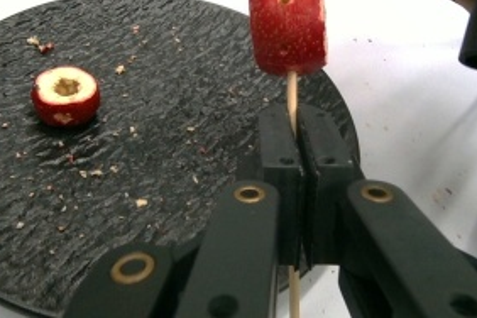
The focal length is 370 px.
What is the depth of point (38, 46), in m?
0.201
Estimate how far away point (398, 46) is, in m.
0.329
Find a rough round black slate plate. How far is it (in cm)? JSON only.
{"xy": [22, 190], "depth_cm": 14.8}
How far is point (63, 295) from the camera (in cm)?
12.0
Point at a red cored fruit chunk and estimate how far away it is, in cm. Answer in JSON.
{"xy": [65, 88], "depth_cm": 17.7}
